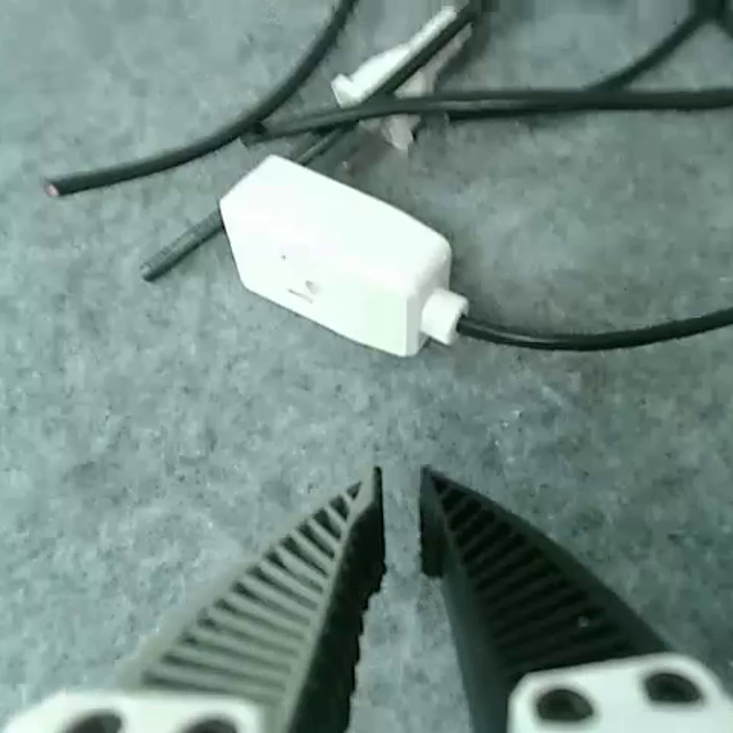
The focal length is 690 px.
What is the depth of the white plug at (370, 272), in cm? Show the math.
True span ≈ 5.7 cm
Opposite edges: (222, 202), (461, 315)
Span in the image = √((461 - 222)² + (315 - 202)²) = 264 px
Depth = focal length × true span / span in the image = 690 × 5.7 / 264 = 14.9 cm
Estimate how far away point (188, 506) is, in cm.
16.4
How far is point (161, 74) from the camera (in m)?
0.208
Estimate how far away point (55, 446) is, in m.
0.175
